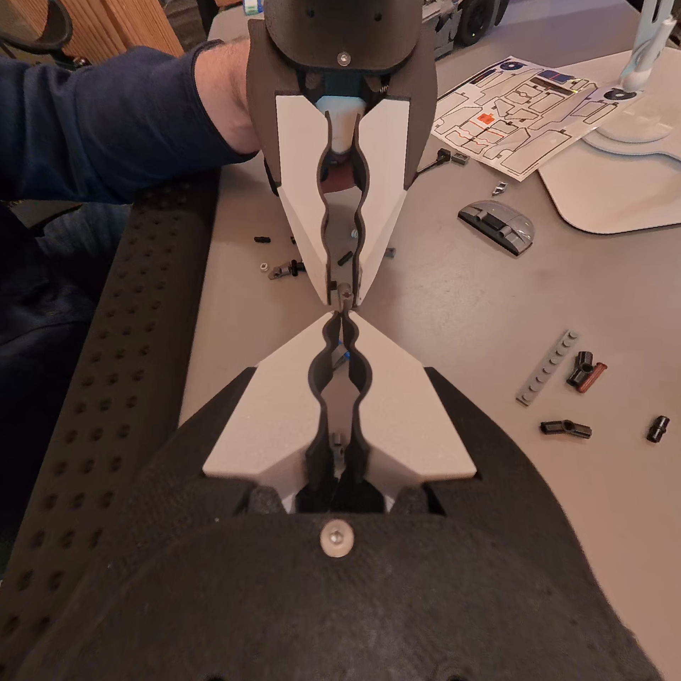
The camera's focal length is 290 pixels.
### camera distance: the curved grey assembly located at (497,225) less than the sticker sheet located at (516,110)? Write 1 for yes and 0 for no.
1

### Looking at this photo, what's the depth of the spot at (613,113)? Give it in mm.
256 millimeters

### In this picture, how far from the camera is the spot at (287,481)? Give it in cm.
6.8 centimeters

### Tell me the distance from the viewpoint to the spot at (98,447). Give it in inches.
8.2 inches

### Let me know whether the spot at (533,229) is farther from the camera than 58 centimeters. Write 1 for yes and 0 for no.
0

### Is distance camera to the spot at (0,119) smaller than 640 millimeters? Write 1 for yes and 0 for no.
1

